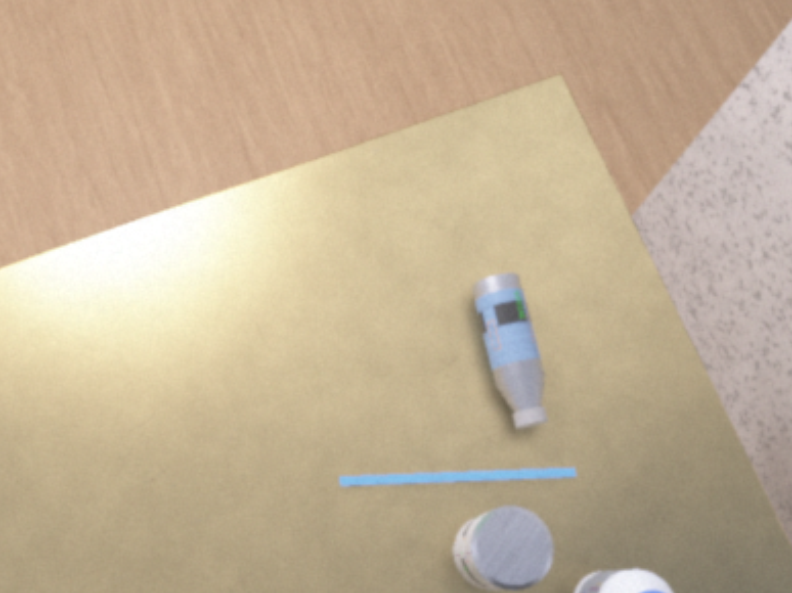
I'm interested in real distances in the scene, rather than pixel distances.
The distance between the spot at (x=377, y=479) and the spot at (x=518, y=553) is 17.3cm.
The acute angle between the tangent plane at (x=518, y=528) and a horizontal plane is 0 degrees.
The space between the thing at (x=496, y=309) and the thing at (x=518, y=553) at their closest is 8.1cm.
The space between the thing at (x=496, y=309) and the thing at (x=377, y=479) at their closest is 3.8cm.
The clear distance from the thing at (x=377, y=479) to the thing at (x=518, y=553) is 3.2cm.
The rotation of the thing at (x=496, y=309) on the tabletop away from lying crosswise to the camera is 77 degrees.
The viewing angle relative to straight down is 17 degrees.
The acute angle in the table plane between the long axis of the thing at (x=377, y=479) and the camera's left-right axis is 3 degrees.
